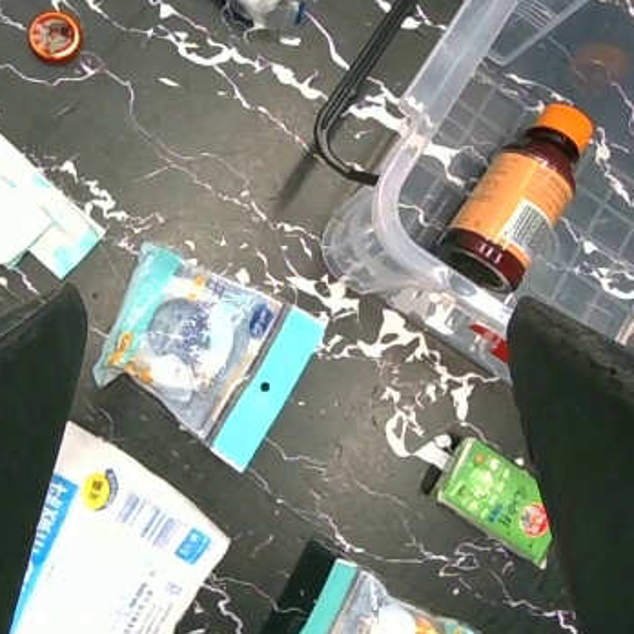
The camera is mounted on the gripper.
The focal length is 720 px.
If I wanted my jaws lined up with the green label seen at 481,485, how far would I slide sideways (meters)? 0.090 meters to the right.
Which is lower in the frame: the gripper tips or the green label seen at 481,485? The green label seen at 481,485.
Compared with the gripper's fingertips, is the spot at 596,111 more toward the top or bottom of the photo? Top.
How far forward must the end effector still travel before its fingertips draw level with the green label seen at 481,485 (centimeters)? About 4.4 centimeters.
